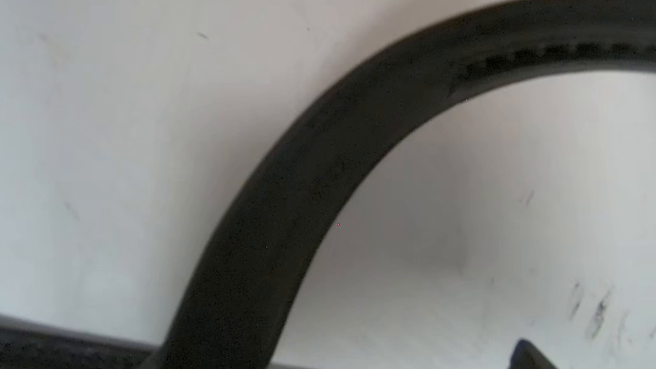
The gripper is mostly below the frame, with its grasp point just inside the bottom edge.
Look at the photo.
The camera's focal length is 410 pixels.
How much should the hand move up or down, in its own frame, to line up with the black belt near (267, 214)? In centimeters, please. up by 2.6 centimeters
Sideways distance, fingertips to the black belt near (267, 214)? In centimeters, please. left by 1.8 centimeters
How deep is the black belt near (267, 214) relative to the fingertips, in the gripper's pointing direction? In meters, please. 0.018 meters
